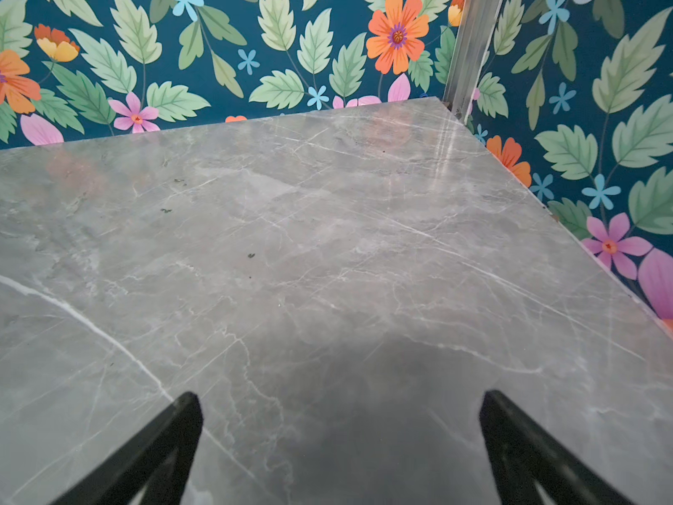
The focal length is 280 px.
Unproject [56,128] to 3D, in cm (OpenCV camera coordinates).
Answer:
(-35.8, -14.7, 35.2)

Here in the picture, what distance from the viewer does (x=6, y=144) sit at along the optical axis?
35.3cm

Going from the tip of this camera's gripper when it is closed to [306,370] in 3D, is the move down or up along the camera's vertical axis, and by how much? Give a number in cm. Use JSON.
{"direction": "down", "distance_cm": 2.0}

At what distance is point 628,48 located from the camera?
0.788ft

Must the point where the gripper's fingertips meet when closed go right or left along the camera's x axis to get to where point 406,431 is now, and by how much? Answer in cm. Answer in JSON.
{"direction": "right", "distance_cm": 3.9}

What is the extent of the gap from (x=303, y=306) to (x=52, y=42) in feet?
1.30

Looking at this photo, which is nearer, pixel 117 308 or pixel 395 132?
pixel 117 308

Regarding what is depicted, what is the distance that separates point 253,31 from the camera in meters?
0.34

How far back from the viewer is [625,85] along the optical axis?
0.802ft

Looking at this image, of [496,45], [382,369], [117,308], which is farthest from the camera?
[496,45]

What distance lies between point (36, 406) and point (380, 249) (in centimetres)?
24.5

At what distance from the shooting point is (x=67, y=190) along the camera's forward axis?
0.978ft

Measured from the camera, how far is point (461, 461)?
15.1cm

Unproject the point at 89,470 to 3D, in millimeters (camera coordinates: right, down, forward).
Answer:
(-129, 106, 148)

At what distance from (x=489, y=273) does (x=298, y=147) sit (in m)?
0.25

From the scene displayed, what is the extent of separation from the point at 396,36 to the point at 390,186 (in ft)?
0.72

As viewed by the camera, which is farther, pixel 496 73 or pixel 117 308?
pixel 496 73

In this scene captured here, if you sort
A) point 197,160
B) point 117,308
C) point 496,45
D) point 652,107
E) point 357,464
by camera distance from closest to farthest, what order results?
point 357,464, point 117,308, point 652,107, point 197,160, point 496,45

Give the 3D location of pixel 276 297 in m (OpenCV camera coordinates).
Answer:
(-0.045, 0.031, 0.214)

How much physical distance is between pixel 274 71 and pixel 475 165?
0.910 ft

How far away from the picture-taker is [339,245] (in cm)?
24.6

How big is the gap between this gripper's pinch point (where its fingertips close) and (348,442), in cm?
7.7

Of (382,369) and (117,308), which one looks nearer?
(382,369)

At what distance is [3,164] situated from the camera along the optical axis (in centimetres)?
33.0

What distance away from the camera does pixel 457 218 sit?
26.9 centimetres

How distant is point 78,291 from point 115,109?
10.00 inches

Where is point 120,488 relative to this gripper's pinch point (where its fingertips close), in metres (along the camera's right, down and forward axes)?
(-0.047, -0.001, -0.034)
